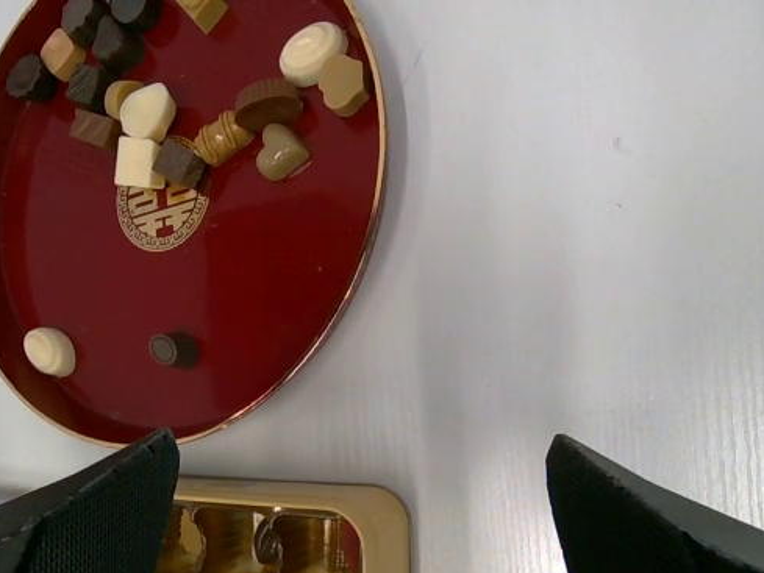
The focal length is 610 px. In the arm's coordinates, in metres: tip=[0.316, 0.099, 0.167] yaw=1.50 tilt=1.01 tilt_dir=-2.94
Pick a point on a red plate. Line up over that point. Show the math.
Red plate: at (260, 280)
Spot straight below the gripper: (491, 435)
Offset right in the image ≈ -0.125 m
Offset up in the image ≈ 0.082 m
Image right, in the arm's axes = (cos(yaw), sin(yaw)) = (cos(1.50), sin(1.50)) = (0.071, 0.997)
Image up, in the arm's axes = (-sin(yaw), cos(yaw)) = (-0.997, 0.071)
Move = offset right · image right + offset up · image up = -0.125 · (0.071, 0.997) + 0.082 · (-0.997, 0.071) = (-0.091, -0.119) m
Target = tip + move = (0.316, 0.099) + (-0.091, -0.119) = (0.225, -0.020) m
Distance to move = √((-0.091)² + (-0.119)²) = 0.150 m
Lined up already (within 0.02 m)? 0.150 ≥ 0.02, so no
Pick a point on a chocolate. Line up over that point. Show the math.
Chocolate: at (30, 78)
Spot straight below the gripper: (491, 435)
Offset right in the image ≈ -0.286 m
Offset up in the image ≈ 0.221 m
Image right, in the arm's axes = (cos(yaw), sin(yaw)) = (cos(1.50), sin(1.50)) = (0.071, 0.997)
Image up, in the arm's axes = (-sin(yaw), cos(yaw)) = (-0.997, 0.071)
Move = offset right · image right + offset up · image up = -0.286 · (0.071, 0.997) + 0.221 · (-0.997, 0.071) = (-0.241, -0.269) m
Target = tip + move = (0.316, 0.099) + (-0.241, -0.269) = (0.075, -0.170) m
Distance to move = √((-0.241)² + (-0.269)²) = 0.361 m
Lined up already (within 0.02 m)? 0.361 ≥ 0.02, so no
